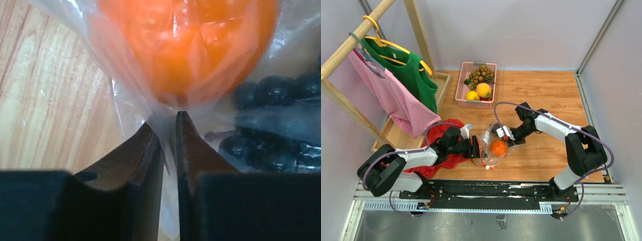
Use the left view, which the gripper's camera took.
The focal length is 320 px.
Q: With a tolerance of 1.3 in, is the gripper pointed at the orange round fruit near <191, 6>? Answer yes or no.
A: no
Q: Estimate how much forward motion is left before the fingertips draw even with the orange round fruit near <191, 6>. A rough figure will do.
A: I'd say 3 cm.
